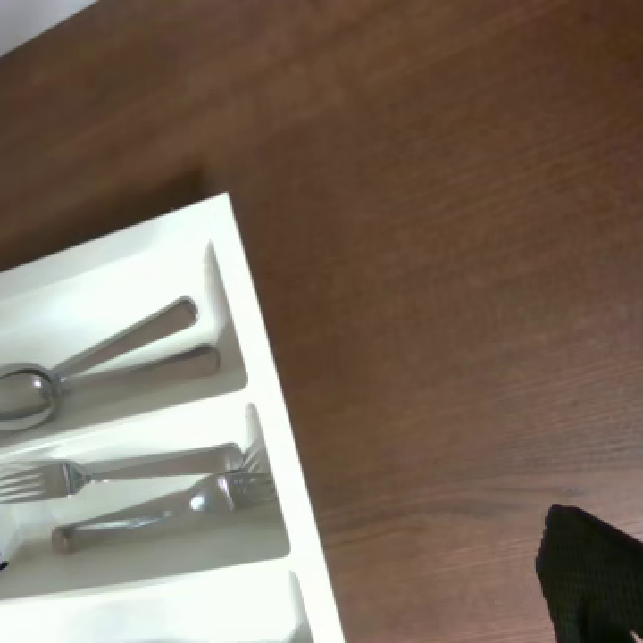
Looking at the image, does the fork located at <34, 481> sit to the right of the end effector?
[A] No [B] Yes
[A]
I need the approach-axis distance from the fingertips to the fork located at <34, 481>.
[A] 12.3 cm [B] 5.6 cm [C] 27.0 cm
[C]
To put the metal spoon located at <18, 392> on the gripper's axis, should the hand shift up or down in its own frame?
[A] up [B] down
[B]
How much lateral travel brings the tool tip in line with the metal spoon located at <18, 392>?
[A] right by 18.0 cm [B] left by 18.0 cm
[B]
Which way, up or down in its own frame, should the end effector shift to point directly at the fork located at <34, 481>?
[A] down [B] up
[A]
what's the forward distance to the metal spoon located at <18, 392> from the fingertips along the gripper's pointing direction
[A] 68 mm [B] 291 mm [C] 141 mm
[B]
